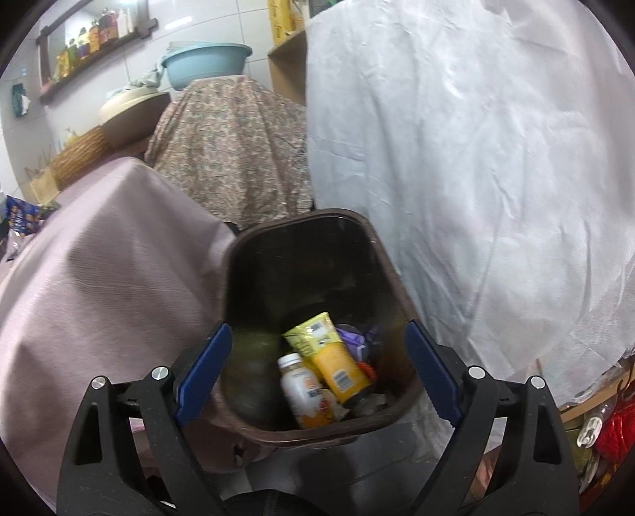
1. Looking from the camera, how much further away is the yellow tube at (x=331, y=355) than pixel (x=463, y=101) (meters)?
About 0.256 metres
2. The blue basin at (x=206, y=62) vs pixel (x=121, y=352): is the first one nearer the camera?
No
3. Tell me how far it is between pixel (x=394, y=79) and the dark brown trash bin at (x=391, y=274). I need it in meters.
About 0.232 metres
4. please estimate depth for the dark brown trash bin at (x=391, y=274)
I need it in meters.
About 0.258 metres
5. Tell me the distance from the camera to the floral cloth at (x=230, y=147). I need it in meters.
About 0.682 metres
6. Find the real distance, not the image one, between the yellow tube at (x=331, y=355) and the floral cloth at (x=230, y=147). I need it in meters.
About 0.661 metres
